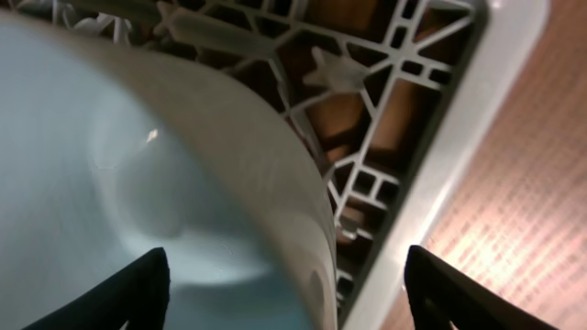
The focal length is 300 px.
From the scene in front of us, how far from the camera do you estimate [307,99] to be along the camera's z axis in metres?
0.169

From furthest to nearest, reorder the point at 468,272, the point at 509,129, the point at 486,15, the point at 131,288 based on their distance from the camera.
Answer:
the point at 468,272 → the point at 509,129 → the point at 486,15 → the point at 131,288

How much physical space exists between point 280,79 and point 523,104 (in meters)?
0.123

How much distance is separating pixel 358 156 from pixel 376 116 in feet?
0.075

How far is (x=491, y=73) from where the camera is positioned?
0.409 feet

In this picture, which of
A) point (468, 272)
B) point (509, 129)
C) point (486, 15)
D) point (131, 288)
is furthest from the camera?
point (468, 272)

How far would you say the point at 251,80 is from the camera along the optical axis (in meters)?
0.176

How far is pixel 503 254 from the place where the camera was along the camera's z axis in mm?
164

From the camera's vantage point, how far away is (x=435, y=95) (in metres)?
0.151

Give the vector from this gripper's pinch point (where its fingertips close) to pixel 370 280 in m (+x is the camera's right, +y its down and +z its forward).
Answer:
(0.043, 0.029, 0.066)

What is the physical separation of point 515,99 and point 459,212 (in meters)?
0.065

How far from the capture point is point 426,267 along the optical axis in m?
0.082

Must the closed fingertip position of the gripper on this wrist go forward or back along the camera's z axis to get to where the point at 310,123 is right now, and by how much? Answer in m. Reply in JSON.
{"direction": "forward", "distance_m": 0.080}

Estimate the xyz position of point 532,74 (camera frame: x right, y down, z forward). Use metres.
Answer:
(0.116, -0.043, 0.141)

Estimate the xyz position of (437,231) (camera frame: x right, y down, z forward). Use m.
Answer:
(0.085, 0.040, 0.173)

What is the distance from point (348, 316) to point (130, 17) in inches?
8.81

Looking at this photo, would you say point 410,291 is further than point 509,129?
No

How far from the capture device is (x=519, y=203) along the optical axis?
156 mm

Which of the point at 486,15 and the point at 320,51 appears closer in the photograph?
the point at 486,15

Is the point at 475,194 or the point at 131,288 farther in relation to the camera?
the point at 475,194

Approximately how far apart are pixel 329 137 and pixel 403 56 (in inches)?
2.27

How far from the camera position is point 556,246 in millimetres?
155

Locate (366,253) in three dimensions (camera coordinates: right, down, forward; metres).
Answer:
(0.045, 0.053, 0.175)

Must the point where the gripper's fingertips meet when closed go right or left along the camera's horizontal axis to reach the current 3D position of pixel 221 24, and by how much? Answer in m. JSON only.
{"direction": "left", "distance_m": 0.039}

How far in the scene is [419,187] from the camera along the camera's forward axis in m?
0.142

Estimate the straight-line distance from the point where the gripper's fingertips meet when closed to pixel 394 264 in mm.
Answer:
82

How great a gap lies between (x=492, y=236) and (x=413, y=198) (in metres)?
0.061
